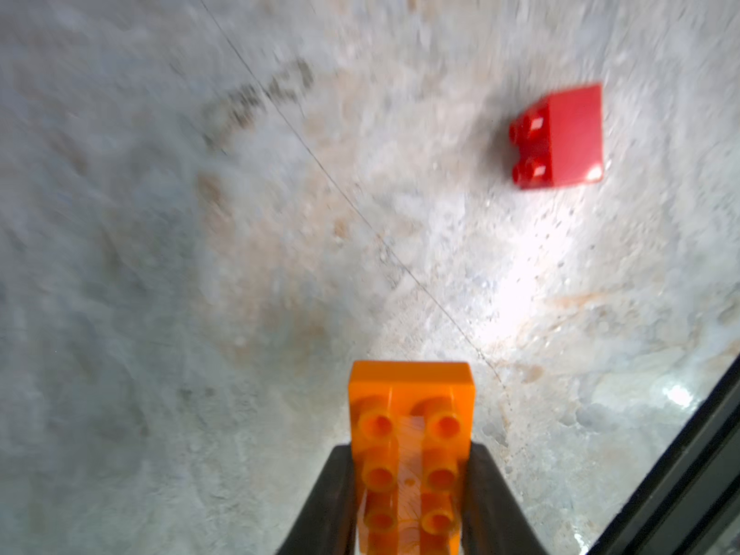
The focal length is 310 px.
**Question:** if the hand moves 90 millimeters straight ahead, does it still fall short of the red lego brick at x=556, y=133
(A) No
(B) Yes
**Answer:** (A)

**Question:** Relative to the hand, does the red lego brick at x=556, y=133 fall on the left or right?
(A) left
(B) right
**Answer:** (B)

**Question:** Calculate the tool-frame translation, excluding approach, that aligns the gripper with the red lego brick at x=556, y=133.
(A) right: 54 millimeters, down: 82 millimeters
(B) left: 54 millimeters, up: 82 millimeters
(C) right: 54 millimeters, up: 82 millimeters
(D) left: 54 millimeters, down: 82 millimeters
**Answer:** (C)

